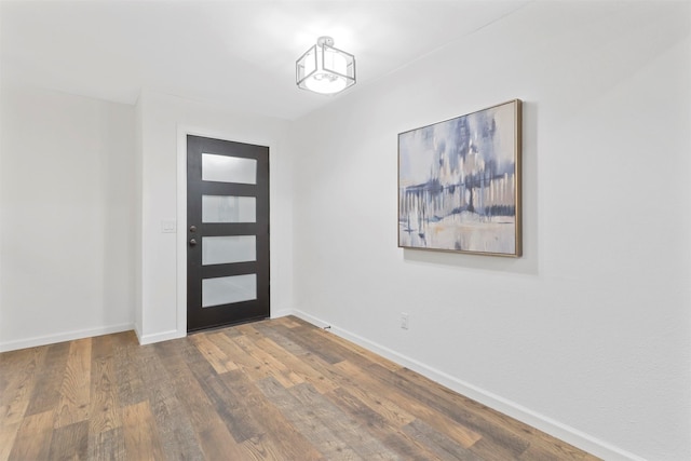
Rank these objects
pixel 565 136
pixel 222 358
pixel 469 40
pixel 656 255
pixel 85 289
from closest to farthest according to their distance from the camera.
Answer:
pixel 656 255 → pixel 565 136 → pixel 469 40 → pixel 222 358 → pixel 85 289

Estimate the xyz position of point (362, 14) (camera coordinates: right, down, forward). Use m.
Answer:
(0.10, -1.29, 1.98)

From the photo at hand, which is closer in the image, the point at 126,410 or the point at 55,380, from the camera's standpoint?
the point at 126,410

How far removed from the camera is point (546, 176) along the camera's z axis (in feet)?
5.97

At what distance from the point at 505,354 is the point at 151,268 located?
3.10 m

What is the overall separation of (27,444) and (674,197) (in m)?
3.35

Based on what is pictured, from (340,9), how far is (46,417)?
2.98 m

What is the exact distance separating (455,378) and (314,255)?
6.51 feet

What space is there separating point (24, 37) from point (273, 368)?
293 cm

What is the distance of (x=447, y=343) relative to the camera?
2338 millimetres

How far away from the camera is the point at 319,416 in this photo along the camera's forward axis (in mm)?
1988

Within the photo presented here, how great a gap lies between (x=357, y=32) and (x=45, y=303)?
12.3 ft

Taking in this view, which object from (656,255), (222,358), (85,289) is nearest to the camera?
(656,255)

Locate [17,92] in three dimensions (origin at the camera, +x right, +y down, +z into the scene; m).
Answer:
(-3.03, -1.28, 3.05)

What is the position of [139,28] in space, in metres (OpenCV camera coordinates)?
(-1.33, -1.30, 2.13)

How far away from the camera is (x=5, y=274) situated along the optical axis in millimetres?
3020

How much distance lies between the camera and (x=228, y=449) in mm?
1699

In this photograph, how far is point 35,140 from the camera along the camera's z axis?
3127 mm

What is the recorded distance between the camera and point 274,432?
184 centimetres

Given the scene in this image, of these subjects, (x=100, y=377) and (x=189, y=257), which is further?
(x=189, y=257)

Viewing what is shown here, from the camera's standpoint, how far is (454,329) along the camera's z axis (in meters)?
2.30

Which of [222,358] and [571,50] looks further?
[222,358]

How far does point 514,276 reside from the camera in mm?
1967
